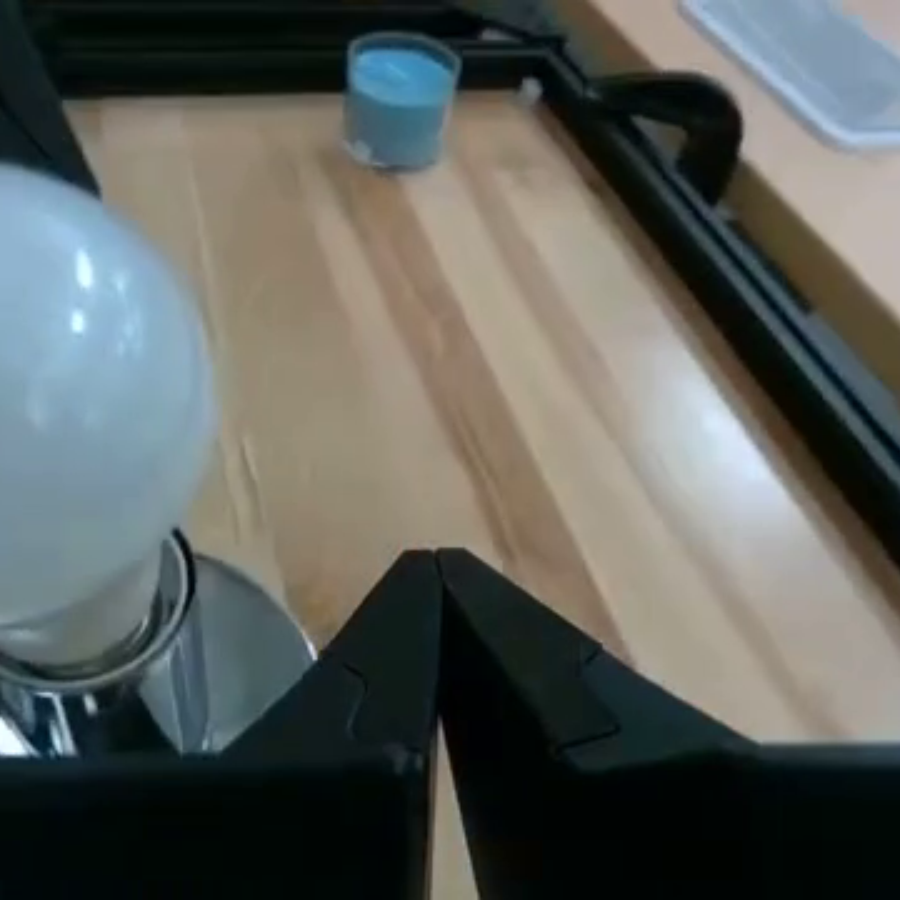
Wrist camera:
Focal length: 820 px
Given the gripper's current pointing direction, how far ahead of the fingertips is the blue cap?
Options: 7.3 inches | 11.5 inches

11.5 inches

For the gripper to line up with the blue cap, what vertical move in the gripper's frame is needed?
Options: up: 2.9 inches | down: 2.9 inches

up: 2.9 inches

